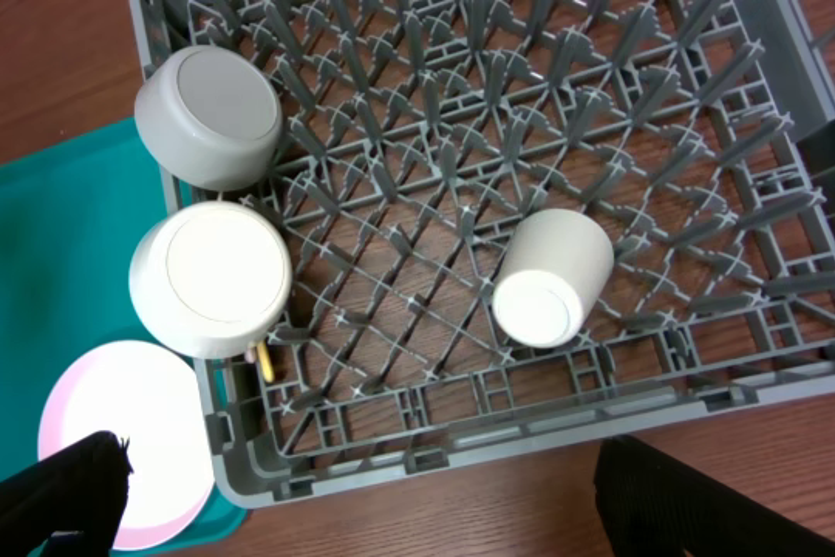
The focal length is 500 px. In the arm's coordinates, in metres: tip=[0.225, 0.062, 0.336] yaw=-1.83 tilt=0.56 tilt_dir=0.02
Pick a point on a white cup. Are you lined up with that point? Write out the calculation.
White cup: at (207, 113)
Where the gripper would land: (429, 360)
Offset right in the picture ≈ -0.157 m
Offset up in the picture ≈ 0.183 m
Picture right, in the arm's axes = (cos(yaw), sin(yaw)) = (cos(-1.83), sin(-1.83)) = (-0.256, -0.967)
Picture up, in the arm's axes = (-sin(yaw), cos(yaw)) = (0.967, -0.256)
Move = offset right * picture right + offset up * picture up = -0.157 * (-0.256, -0.967) + 0.183 * (0.967, -0.256) = (0.217, 0.105) m
New position = tip + move = (0.225, 0.062) + (0.217, 0.105) = (0.442, 0.167) m
Length of the move = sqrt(0.217^2 + 0.105^2) = 0.241 m
Lined up (within 0.02 m)? 0.241 >= 0.02, so no
